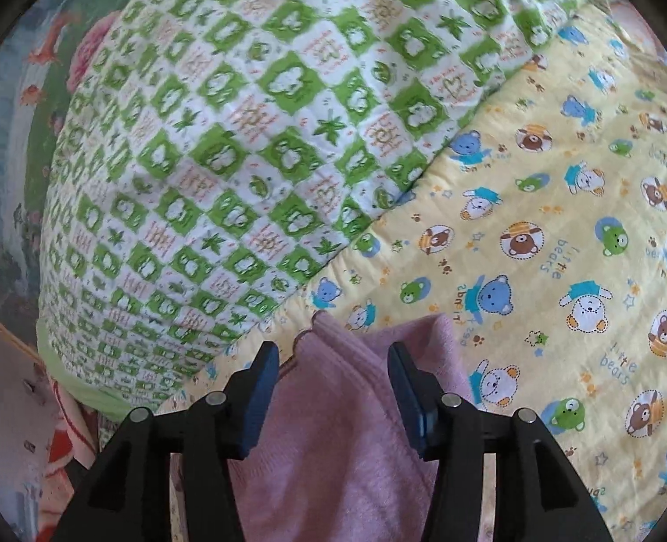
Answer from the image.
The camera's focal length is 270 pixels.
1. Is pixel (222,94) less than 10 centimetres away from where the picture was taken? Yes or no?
no
